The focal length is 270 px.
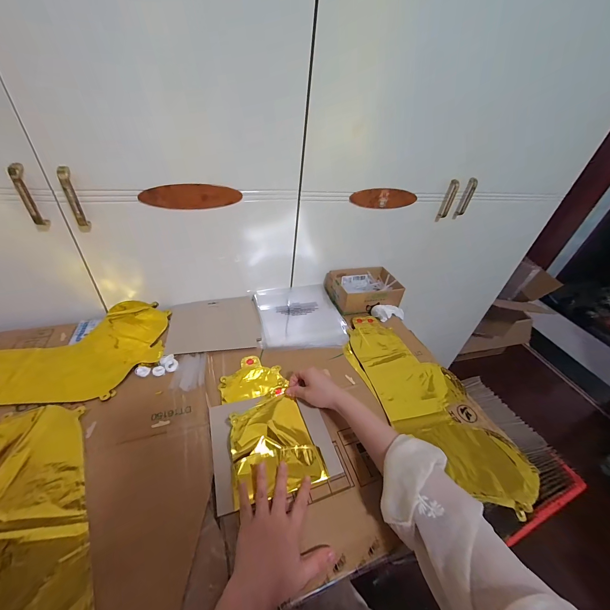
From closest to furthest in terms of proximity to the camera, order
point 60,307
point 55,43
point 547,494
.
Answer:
point 55,43, point 60,307, point 547,494

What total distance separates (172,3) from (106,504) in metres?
0.852

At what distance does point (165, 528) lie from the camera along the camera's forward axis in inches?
14.28

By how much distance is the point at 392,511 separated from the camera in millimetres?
362

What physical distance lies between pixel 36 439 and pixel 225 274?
470 millimetres

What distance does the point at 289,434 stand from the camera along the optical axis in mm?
466

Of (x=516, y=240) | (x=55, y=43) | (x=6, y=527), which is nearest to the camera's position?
(x=6, y=527)

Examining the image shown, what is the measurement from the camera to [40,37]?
47.0cm

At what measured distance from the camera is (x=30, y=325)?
0.609 metres

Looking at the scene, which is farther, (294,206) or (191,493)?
(294,206)

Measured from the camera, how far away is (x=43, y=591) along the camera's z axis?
30.6cm

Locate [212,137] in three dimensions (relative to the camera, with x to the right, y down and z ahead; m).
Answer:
(-0.212, -0.385, 0.627)

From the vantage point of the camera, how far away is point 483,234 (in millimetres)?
1079

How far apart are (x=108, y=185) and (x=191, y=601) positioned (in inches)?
29.44

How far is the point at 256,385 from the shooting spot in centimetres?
54.4

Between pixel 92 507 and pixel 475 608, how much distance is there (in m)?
0.459

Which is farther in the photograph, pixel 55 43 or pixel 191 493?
pixel 55 43

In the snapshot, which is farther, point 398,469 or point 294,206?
point 294,206

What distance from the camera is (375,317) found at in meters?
0.743

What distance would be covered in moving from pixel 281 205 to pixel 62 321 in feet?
1.877

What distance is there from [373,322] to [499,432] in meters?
0.343

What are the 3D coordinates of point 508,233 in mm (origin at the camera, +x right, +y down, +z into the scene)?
(752, -265, 1010)

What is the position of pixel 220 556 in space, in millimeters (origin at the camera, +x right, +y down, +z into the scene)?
(-108, 322, 348)
